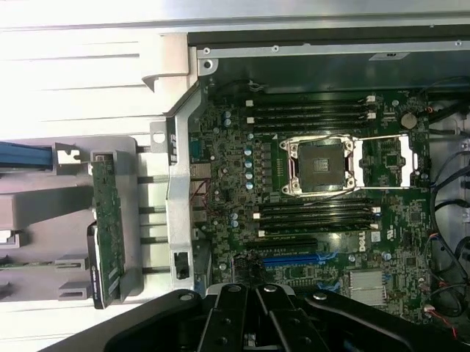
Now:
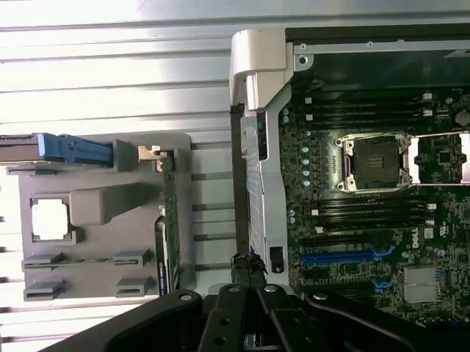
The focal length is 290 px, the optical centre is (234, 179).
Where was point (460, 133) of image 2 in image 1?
[399, 136]
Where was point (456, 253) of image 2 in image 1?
[403, 256]
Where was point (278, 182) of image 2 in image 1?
[184, 187]
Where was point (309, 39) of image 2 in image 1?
[212, 43]
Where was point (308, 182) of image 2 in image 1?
[251, 186]
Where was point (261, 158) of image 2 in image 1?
[171, 163]
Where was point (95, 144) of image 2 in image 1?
[27, 148]
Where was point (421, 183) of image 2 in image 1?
[366, 186]
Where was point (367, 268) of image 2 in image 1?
[313, 271]
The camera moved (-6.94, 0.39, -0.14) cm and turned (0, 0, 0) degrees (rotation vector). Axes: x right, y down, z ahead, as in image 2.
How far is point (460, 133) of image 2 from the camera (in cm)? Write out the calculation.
Same point in image 1: (399, 136)
Lens distortion: small
With the camera's turn undone = (399, 136) rotated by (0, 0, 0) degrees = (399, 136)
Shift in x = 399 − 460 = -61 px
Pixels from centre = 399 − 234 = 165 px
Depth = (focal length × move right − pixels from centre × move ahead) ÷ shift = (290 × (-6.94) − 165 × (-0.14)) ÷ (-61) = (-2012.6 − (-23.1)) ÷ (-61) = -1989.5 ÷ (-61) = 32.6 cm
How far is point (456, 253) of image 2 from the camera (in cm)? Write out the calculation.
Same point in image 1: (403, 256)
Lens distortion: small
With the camera's turn undone = (403, 256) rotated by (0, 0, 0) degrees = (403, 256)
Shift in x = 403 − 456 = -53 px
Pixels from centre = 403 − 234 = 169 px
Depth = (focal length × move right − pixels from centre × move ahead) ÷ shift = (290 × (-6.94) − 169 × (-0.14)) ÷ (-53) = (-2012.6 − (-23.66)) ÷ (-53) = -1988.94 ÷ (-53) = 37.5 cm
